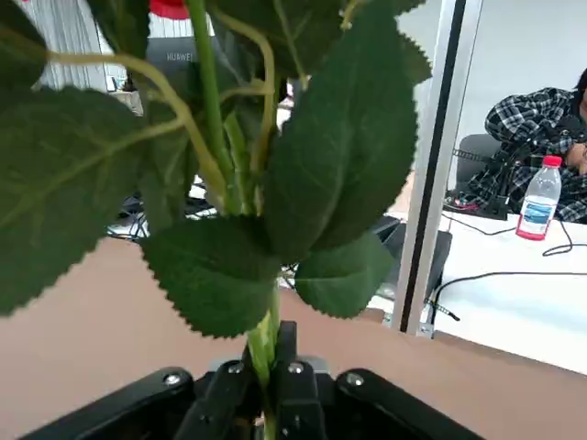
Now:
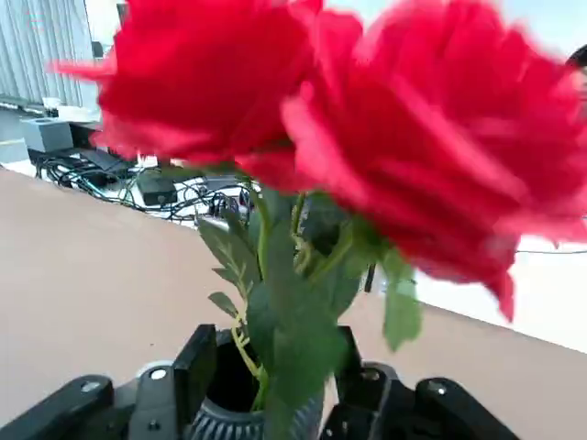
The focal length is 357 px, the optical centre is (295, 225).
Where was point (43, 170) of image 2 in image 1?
hidden
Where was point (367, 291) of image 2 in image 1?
[402, 330]
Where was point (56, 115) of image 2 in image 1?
hidden
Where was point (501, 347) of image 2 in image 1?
[570, 396]
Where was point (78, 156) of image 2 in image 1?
hidden
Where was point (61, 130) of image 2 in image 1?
hidden
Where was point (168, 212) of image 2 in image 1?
hidden
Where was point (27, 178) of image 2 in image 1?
hidden
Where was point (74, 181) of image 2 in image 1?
hidden
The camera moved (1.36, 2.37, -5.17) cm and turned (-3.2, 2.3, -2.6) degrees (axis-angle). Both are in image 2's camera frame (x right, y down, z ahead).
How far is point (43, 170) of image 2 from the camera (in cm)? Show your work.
Match in image 1: hidden, so can't triangulate
Depth ~ 101.2 cm
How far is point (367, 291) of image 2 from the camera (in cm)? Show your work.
Match in image 1: (402, 330)
Lens distortion: small
Corrected for the turn = (402, 330) rotated by (3.2, -2.3, 2.6) degrees = (381, 312)
Disparity in y = 312 - 291 = 21 px
Pixels from centre = 312 - 225 = 87 px
Depth = (focal length * move down - pixels from centre * move ahead) / disparity = (357 * 2.37 - 87 * (-5.17)) / 21 = (846.09 - (-449.79)) / 21 = 1295.88 / 21 = 61.7 cm
